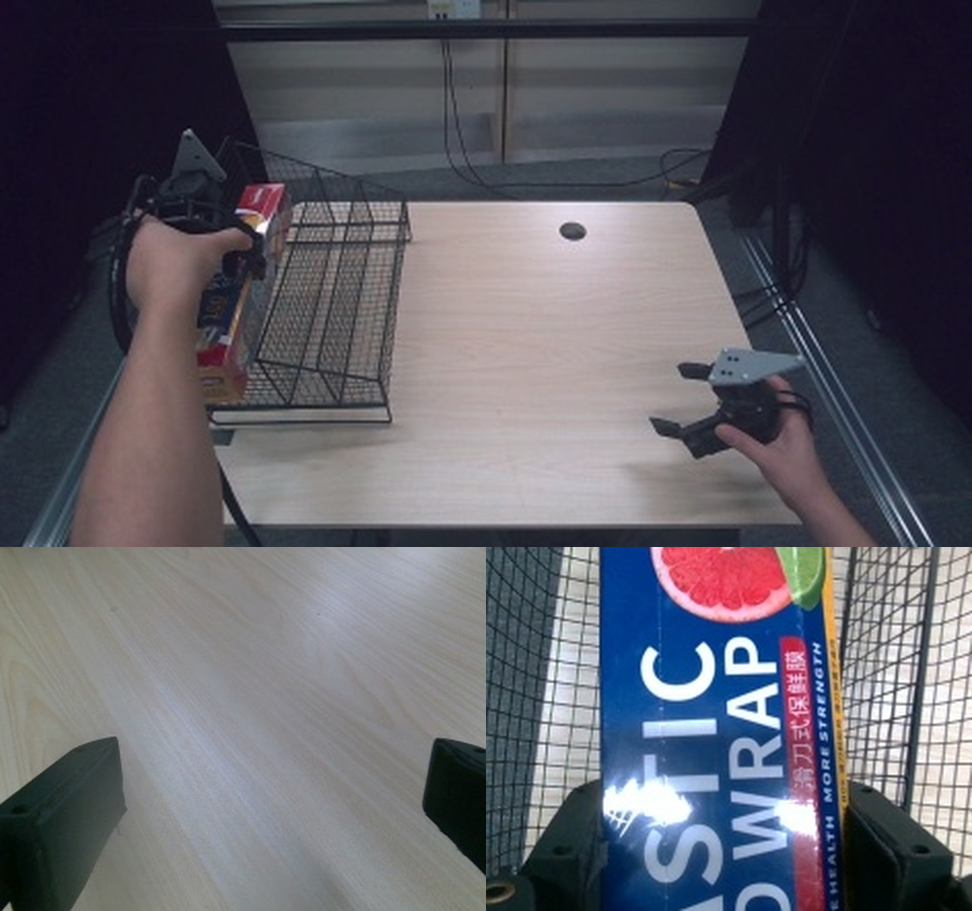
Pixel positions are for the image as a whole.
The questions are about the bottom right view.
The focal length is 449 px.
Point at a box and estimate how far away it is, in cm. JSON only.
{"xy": [715, 792], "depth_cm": 8.5}
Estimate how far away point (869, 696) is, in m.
0.319
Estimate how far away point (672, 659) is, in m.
0.089
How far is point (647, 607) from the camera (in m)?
0.090
